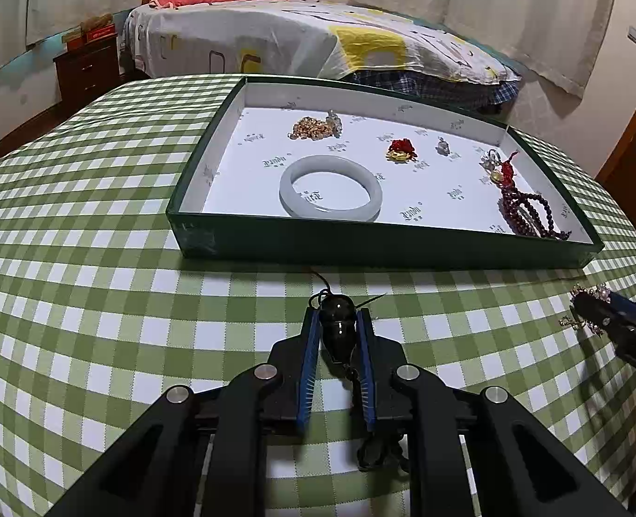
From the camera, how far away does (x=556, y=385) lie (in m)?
0.12

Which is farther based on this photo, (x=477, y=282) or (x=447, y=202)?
(x=447, y=202)

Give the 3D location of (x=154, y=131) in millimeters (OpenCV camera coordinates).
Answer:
(-162, -120, 227)

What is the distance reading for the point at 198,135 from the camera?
0.745 ft

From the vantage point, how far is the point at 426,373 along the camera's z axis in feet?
0.25

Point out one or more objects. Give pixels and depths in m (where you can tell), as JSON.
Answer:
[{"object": "pale bangle", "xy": [330, 187]}, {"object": "black pendant", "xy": [337, 319], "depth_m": 0.116}, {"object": "shallow green tray", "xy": [385, 244], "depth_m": 0.141}, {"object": "green-checked tablecloth", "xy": [105, 319], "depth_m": 0.117}]

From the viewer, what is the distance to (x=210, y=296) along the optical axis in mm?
136

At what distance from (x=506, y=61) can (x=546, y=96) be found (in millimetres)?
307

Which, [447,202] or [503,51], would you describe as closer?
[447,202]

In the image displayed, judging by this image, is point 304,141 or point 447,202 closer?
point 447,202

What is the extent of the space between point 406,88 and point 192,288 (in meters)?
0.63

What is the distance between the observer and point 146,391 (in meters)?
0.10

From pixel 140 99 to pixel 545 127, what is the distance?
1840 millimetres

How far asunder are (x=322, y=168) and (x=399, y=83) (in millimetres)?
492

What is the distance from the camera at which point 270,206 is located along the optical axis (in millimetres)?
179

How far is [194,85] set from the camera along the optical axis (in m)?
0.35

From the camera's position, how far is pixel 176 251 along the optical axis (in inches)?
5.89

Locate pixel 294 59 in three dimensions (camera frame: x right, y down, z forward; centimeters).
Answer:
(-5.1, -37.0, 44.3)
